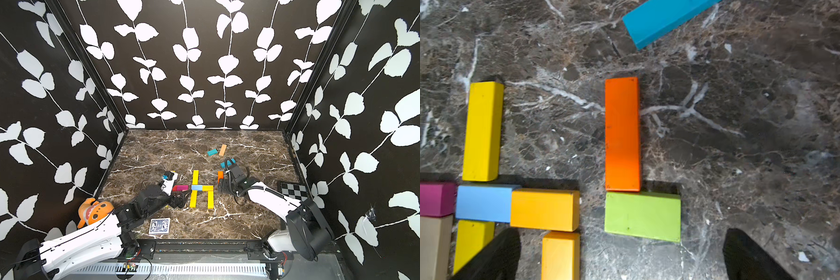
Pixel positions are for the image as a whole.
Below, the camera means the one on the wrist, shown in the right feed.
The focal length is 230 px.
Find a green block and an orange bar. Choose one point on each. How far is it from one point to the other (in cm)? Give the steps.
Green block: pixel (643, 216), depth ≈ 18.0 cm
Orange bar: pixel (621, 133), depth ≈ 19.3 cm
Difference in the image plane ≈ 6.1 cm
Depth difference = 19.3 − 18.0 = 1.3 cm
Total distance = √(difference in the image plane² + depth difference²) = √(6.1² + 1.3²) = 6.2 cm
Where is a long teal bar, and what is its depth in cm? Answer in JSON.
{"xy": [676, 4], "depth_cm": 19.8}
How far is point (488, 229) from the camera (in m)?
0.21
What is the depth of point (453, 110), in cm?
25.4
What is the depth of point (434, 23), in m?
0.28
